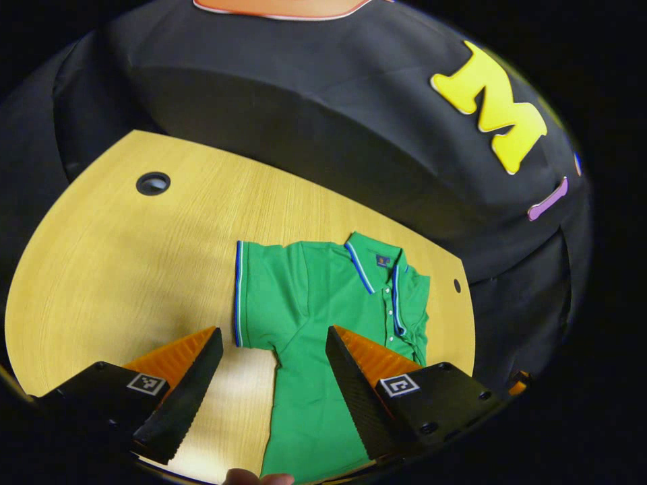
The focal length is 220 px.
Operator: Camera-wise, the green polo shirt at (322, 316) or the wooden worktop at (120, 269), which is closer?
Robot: The wooden worktop
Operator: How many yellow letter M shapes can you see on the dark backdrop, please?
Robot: There is one yellow letter M on the dark backdrop.
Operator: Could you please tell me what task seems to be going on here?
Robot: It looks like a gripper is being used to handle or fold a piece of clothing laid out on a table.
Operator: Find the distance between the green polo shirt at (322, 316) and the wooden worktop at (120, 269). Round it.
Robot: 0.26 meters
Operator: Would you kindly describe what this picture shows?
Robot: A green polo shirt with blue and white trim lies on a light wooden table in front of a black backdrop, with the two black and orange jaws of a gripper in the foreground.
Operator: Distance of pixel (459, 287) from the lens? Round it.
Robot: 0.60 meters
